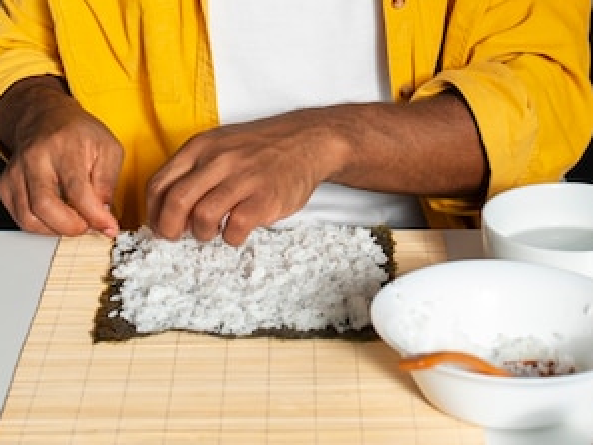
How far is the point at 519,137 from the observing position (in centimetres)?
189

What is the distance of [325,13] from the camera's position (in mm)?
2091

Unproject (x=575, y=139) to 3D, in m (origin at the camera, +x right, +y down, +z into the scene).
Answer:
(0.32, -0.09, 1.98)

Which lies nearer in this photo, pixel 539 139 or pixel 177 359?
pixel 177 359

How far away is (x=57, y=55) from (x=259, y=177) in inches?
23.0

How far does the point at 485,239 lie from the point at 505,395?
31 cm

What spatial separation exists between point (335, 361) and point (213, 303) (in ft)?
0.48

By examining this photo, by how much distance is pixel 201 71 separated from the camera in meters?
2.10

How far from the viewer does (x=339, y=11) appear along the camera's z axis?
2.09 metres

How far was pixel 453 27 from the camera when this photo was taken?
2039 millimetres

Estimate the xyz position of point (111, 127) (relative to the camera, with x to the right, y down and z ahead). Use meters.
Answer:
(-0.23, -0.12, 2.13)

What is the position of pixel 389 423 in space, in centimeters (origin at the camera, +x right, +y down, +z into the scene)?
(7, 16, 140)

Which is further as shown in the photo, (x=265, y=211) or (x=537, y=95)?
(x=537, y=95)

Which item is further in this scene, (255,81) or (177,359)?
(255,81)

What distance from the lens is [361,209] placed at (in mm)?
2113

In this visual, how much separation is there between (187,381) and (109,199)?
0.33 metres

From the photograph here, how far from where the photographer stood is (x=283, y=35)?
209 centimetres

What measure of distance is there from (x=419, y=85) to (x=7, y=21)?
0.51 meters

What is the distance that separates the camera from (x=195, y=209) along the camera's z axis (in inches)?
63.4

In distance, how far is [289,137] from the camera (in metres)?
1.73

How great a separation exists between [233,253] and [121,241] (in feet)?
0.41
